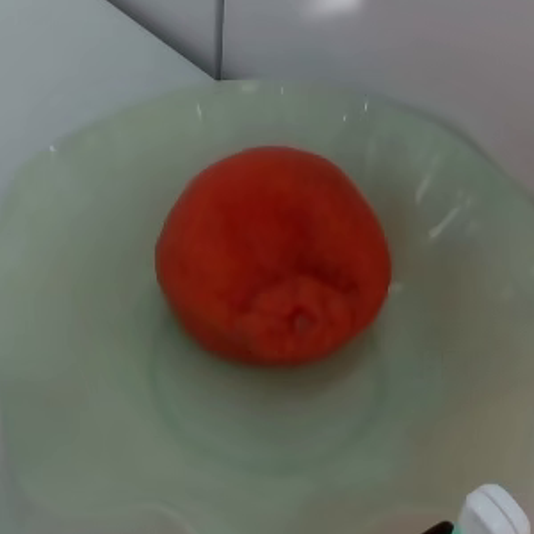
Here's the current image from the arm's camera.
(1) If the left arm grips the orange at 273,255 across its width and the right arm grips the pale green fruit plate at 66,424 the same way, which arm's gripper is open wider, right arm or left arm?
Solution: Right arm.
(2) Should the robot plan a narrower path for the pale green fruit plate at 66,424 than for the orange at 273,255?
Solution: No.
